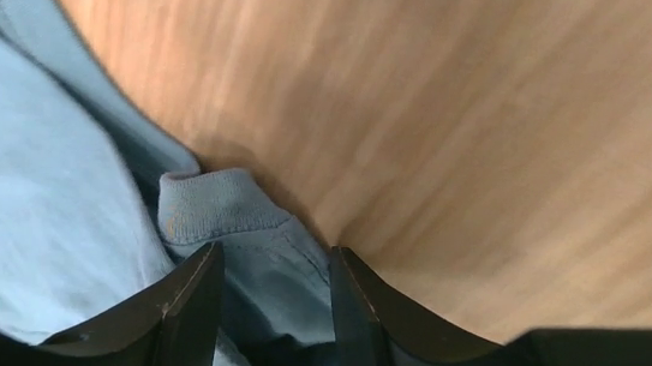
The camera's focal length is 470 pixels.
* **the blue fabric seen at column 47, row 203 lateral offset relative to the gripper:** left: 0.096 m
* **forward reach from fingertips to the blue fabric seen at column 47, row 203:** 0.041 m
